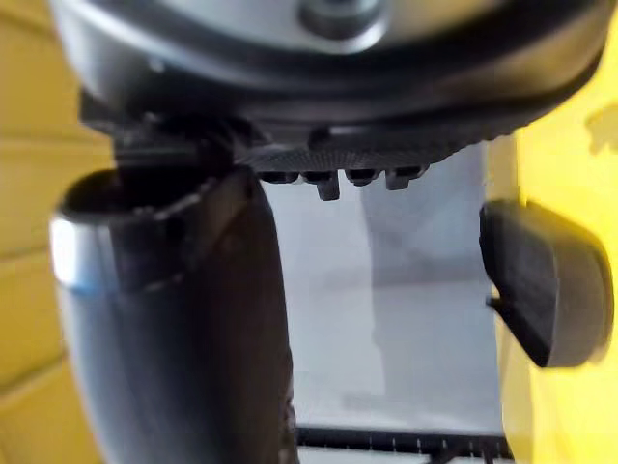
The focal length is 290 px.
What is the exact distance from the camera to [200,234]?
4.7cm

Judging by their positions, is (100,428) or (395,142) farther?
(395,142)

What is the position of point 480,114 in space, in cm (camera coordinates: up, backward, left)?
(2.4, -5.8, -3.2)

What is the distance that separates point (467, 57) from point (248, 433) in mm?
82

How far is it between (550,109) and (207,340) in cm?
8.3

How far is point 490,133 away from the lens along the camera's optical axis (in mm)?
66

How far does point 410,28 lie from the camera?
1.80 inches

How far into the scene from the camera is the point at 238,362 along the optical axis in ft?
0.189

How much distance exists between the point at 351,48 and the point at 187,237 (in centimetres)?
4.0

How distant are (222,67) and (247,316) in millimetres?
47

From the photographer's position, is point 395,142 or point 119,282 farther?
point 395,142

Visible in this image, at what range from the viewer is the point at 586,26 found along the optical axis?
0.161 ft

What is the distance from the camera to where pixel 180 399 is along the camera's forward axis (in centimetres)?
4.9

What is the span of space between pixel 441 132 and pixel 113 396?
7.8cm

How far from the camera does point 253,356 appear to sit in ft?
0.206

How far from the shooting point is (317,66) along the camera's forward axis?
0.049 m

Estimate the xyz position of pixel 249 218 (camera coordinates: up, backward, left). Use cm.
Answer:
(0.4, -6.1, 1.4)

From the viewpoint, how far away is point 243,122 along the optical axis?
56 millimetres

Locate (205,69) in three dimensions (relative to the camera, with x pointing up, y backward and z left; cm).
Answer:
(2.8, -4.8, 1.9)

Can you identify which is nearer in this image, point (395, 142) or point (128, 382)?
point (128, 382)

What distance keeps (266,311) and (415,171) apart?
72 millimetres
